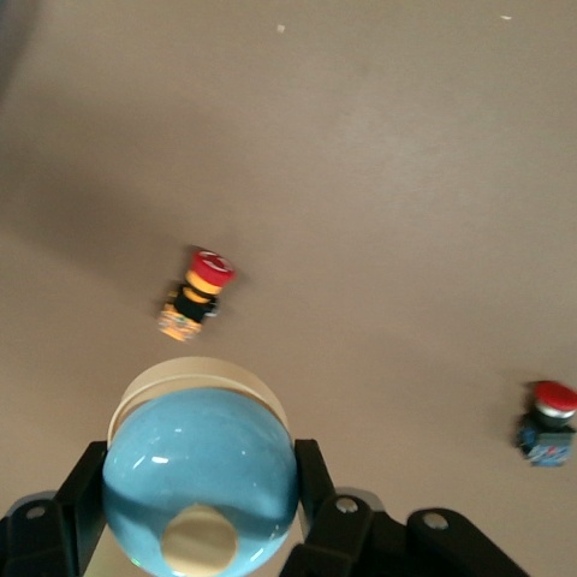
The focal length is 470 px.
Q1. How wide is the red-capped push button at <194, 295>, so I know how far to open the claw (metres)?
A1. 0.042

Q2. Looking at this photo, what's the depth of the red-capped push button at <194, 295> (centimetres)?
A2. 39.4

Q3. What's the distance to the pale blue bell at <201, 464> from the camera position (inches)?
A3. 4.7

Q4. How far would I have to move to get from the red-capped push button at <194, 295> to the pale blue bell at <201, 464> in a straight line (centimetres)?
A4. 27.9

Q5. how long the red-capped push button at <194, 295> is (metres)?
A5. 0.082

